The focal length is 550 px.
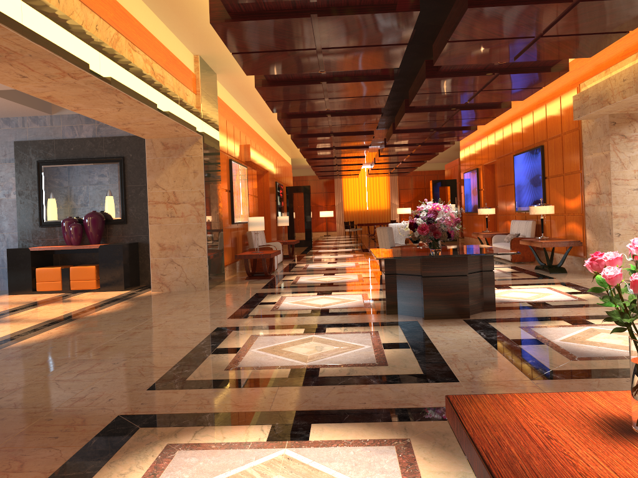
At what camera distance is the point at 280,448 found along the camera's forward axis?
296cm

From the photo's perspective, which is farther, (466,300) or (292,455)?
(466,300)

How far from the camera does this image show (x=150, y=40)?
749cm

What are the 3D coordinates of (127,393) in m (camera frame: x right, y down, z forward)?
(-1.40, 1.29, 4.03)

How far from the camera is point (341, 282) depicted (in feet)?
33.4

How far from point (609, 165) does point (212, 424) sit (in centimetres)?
832

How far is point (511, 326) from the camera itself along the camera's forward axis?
19.0ft

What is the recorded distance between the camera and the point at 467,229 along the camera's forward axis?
65.1 ft

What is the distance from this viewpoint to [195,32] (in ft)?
28.2

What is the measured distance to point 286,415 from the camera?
345 cm

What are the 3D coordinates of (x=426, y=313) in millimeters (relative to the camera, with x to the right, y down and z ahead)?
(1227, 1102, 6304)

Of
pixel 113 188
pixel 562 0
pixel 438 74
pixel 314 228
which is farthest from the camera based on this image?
pixel 314 228

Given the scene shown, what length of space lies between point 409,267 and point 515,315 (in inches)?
52.2

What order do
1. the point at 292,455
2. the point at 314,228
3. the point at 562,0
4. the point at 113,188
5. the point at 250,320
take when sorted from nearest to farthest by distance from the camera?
the point at 292,455 → the point at 562,0 → the point at 250,320 → the point at 113,188 → the point at 314,228

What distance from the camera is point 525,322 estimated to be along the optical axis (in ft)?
19.5

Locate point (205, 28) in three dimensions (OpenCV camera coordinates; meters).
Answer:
(-1.73, -2.89, 8.44)

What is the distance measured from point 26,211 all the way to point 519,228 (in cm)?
1075

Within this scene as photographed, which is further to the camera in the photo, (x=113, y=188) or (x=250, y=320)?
(x=113, y=188)

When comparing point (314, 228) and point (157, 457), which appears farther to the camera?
point (314, 228)

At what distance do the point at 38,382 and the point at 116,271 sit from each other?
5944 mm

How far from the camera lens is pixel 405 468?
2662 mm

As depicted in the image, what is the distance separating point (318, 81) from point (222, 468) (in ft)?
22.1

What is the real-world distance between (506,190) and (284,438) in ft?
43.0
